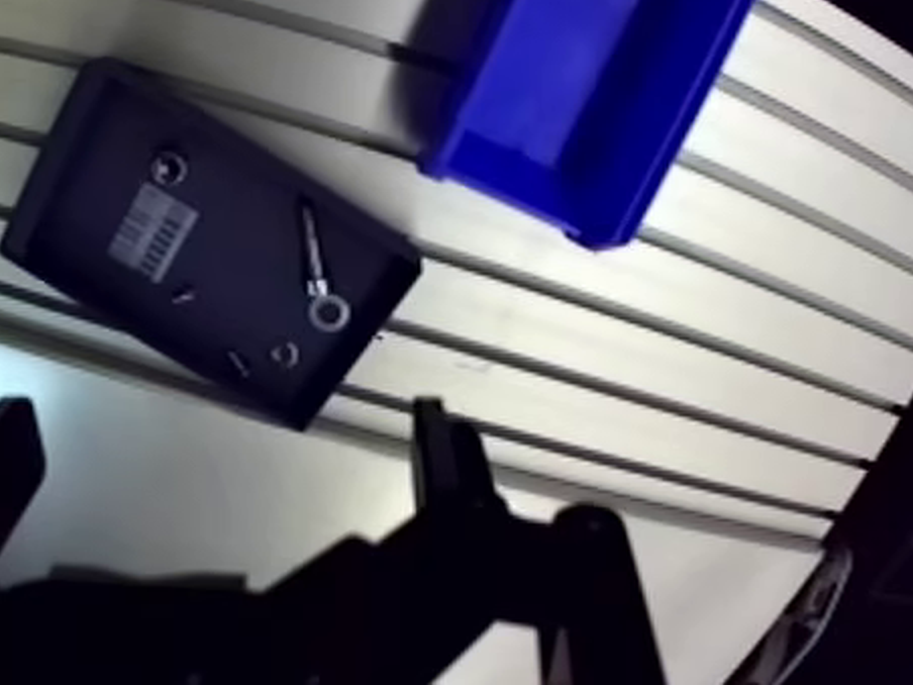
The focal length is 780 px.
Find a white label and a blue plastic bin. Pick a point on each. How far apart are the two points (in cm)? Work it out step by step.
White label: at (158, 221), depth ≈ 42.3 cm
Blue plastic bin: at (590, 71), depth ≈ 38.6 cm
Difference in the image plane ≈ 24.9 cm
Depth difference = 42.3 - 38.6 = 3.7 cm
Distance = √(difference in the image plane² + depth difference²) = √(24.9² + 3.7²) = 25.2 cm
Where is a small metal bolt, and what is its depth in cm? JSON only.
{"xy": [166, 164], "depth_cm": 40.5}
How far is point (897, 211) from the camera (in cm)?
41.0
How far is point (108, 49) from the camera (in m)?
0.39
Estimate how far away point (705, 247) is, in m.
0.43
